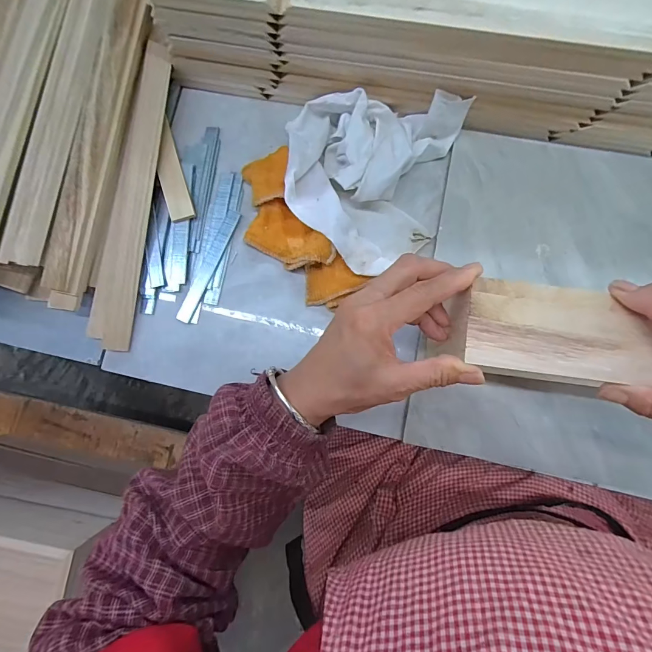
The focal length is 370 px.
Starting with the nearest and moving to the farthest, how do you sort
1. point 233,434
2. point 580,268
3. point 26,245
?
point 233,434 < point 26,245 < point 580,268

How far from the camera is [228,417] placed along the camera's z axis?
23.8cm

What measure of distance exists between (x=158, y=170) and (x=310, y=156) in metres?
0.144

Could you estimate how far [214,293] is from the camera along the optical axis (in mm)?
349

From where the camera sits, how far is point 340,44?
28.8 centimetres

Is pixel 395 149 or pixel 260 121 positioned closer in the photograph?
pixel 395 149

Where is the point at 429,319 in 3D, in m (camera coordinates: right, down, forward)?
(0.076, -0.005, 0.270)

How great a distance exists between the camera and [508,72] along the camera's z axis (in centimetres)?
29.2

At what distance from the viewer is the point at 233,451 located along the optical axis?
223 millimetres

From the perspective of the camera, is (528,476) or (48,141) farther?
(528,476)

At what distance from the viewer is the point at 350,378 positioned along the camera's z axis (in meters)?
0.228

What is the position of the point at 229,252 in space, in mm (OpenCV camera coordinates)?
(-93, -71, 353)

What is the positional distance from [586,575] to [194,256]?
1.174 ft

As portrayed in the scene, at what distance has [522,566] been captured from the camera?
18.7 cm

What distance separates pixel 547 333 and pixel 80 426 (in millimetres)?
640

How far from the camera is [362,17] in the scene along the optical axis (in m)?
0.261

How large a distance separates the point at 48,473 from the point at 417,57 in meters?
0.616

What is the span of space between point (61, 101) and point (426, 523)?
0.483 m

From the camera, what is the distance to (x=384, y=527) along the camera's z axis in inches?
13.69

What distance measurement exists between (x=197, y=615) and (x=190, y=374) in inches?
7.12

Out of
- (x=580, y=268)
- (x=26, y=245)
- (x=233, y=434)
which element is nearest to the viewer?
(x=233, y=434)

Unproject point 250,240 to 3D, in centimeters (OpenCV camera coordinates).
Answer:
(-7.1, -8.1, 34.4)
